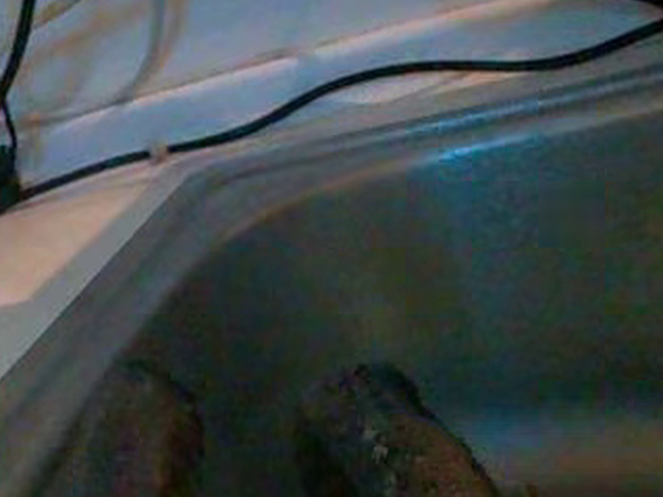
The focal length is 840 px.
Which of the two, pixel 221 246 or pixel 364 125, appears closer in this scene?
pixel 221 246

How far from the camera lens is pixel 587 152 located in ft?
1.218

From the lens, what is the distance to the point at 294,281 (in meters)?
0.369

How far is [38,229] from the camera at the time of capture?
0.425 meters

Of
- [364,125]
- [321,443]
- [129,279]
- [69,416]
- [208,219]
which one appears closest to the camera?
[321,443]

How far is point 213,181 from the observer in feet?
1.361

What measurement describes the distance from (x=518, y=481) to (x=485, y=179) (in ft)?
0.471

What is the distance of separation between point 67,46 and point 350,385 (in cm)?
44.4

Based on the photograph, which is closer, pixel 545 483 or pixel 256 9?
pixel 545 483

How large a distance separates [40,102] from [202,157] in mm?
123

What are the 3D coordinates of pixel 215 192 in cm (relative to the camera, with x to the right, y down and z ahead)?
(-5.7, -2.7, 40.1)

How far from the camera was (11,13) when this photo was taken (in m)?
0.471

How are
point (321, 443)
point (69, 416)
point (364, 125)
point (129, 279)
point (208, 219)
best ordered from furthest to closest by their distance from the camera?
point (364, 125), point (208, 219), point (129, 279), point (69, 416), point (321, 443)

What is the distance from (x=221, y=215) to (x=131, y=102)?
156 millimetres

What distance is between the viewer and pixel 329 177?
15.17 inches

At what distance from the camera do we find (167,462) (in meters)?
0.071

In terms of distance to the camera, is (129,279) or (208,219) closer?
(129,279)

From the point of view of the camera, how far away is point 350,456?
0.082 m

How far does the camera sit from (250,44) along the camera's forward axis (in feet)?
1.562

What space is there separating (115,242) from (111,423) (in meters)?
0.318

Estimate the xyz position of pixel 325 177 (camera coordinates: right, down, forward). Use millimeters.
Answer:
(-4, -32, 386)

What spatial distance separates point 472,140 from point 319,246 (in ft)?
0.267

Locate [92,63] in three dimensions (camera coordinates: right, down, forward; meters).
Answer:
(-0.143, -0.111, 0.491)
